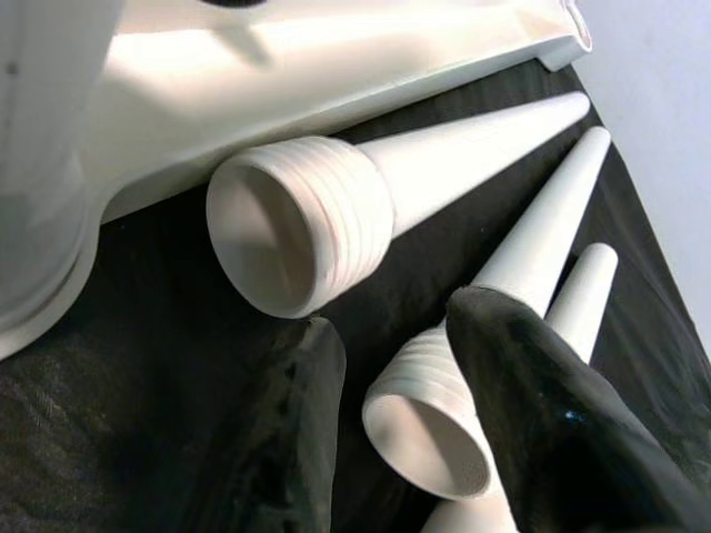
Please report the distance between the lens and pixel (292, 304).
Somewhere near 12.2cm.

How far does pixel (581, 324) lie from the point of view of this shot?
Depth: 25.3cm.

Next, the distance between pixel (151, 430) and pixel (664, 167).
About 60.6cm apart.

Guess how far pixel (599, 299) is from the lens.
Somewhere near 28.9cm.

